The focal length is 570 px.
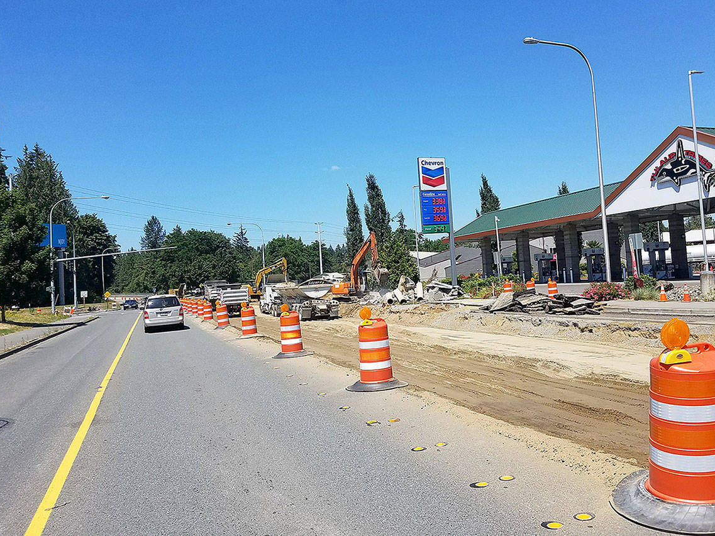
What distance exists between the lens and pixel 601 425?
683cm

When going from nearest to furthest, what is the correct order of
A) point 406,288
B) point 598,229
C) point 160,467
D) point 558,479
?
point 558,479
point 160,467
point 406,288
point 598,229

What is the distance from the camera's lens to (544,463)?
18.4 feet

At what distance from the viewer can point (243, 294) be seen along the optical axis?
39.9 metres

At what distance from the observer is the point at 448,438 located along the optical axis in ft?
22.0

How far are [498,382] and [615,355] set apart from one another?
4.23 meters

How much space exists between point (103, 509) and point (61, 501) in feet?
1.83

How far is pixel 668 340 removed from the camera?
4241 mm

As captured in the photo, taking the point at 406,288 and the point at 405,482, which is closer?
the point at 405,482

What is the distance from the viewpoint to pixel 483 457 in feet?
19.4

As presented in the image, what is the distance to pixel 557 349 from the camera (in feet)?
46.6

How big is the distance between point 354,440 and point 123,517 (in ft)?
9.06

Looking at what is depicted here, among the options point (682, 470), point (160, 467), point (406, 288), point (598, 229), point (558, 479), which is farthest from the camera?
point (598, 229)

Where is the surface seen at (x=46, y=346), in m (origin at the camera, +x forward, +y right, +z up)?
(24.34, -13.20, -3.34)

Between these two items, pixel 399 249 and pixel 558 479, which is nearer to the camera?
pixel 558 479

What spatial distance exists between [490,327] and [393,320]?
294 inches

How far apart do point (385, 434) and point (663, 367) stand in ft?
12.0

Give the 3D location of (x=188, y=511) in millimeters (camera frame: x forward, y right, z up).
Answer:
(4944, -1463, -2112)

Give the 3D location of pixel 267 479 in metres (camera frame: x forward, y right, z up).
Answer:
(5.68, -0.89, -2.11)

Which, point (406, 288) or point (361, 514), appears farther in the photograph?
point (406, 288)

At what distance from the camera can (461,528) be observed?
430 centimetres

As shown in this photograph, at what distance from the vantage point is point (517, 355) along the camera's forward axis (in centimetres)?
1339

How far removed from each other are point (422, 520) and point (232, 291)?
121 ft
